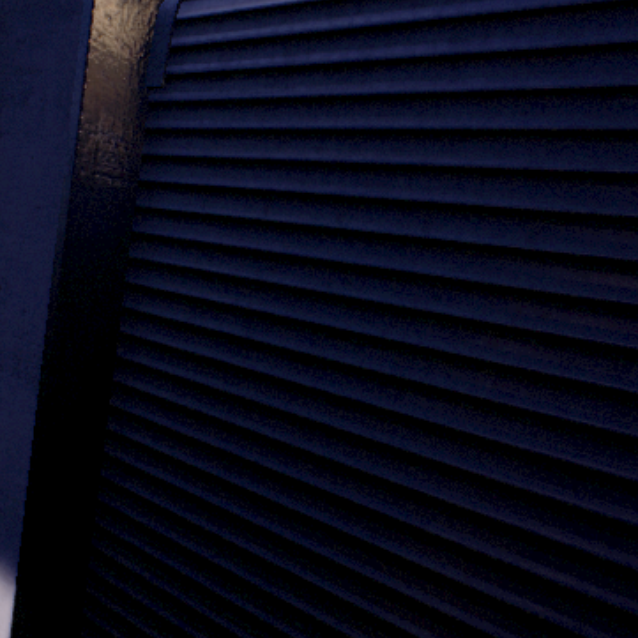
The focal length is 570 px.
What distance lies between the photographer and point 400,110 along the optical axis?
7.37 ft

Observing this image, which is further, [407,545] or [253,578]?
[253,578]

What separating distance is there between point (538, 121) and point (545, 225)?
1.19 feet

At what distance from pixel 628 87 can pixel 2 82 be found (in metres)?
3.35

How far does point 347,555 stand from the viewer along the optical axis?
2284 mm

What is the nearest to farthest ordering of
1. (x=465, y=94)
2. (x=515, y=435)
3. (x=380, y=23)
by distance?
(x=515, y=435)
(x=465, y=94)
(x=380, y=23)

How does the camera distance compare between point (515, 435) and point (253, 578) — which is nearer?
point (515, 435)

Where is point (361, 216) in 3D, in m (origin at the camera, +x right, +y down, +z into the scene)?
(0.19, -0.41, 2.34)

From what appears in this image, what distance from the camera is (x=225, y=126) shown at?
2.87 meters

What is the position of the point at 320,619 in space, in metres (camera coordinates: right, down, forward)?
(0.02, 1.27, 2.35)

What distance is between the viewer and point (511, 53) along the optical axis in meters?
1.96

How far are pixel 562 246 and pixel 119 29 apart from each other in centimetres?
248

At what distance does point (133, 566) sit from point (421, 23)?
2.97 metres

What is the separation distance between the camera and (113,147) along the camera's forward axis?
315 cm

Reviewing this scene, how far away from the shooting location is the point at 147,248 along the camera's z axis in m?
3.20

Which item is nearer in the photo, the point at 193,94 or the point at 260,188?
the point at 260,188

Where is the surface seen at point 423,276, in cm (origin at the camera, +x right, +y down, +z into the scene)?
(41, -16, 214)

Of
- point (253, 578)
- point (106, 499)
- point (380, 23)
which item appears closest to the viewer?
point (380, 23)

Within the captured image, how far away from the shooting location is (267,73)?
271cm

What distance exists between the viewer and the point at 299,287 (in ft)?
8.28

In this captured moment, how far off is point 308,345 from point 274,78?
1.22 metres

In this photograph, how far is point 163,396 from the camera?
3064 mm

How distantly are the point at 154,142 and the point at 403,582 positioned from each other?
98.6 inches
